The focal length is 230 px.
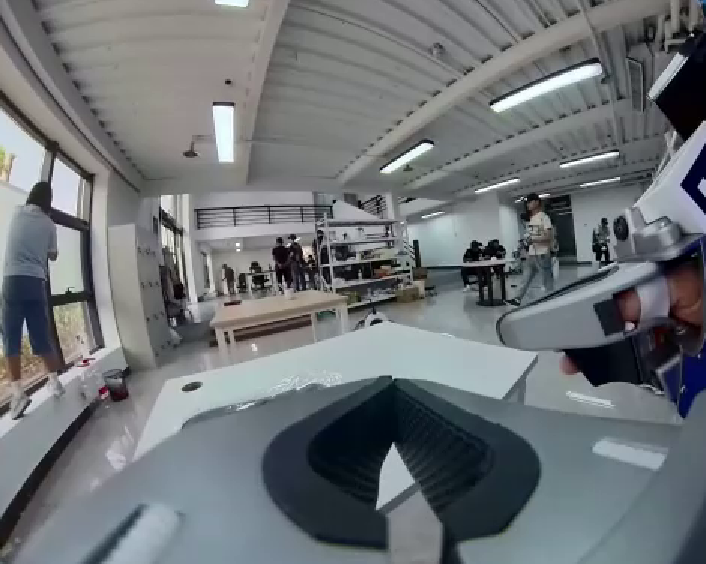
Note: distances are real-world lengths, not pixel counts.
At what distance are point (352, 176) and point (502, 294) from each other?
376.3 cm

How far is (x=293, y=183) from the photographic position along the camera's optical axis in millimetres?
4528

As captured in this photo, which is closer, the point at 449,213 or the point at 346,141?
the point at 346,141

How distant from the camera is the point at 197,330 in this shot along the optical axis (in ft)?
12.80

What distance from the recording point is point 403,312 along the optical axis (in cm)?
403.0

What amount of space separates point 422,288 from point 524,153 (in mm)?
3915

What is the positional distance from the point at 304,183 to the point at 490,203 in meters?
4.42

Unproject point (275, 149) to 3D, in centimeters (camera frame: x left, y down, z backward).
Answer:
(130.3, -211.3, -329.5)

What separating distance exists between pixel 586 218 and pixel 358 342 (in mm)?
7029

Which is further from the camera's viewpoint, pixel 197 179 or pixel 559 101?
pixel 197 179

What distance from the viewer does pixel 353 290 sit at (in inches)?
190.78

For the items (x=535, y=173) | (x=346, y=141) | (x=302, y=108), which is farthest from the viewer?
(x=535, y=173)

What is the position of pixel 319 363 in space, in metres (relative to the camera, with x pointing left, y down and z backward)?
(0.100, 0.234, -0.636)

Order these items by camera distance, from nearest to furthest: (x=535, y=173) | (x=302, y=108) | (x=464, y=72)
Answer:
(x=464, y=72) < (x=302, y=108) < (x=535, y=173)

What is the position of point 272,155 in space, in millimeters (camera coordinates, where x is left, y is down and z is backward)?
(1404, -2103, -3459)

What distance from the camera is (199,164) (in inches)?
127.98

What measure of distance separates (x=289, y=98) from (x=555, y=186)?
6216 mm

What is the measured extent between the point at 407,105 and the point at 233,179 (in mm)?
3318

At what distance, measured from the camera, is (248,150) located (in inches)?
111.50

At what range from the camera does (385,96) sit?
221.8 cm

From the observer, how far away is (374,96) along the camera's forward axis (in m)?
2.22

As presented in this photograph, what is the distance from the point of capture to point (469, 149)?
3639mm
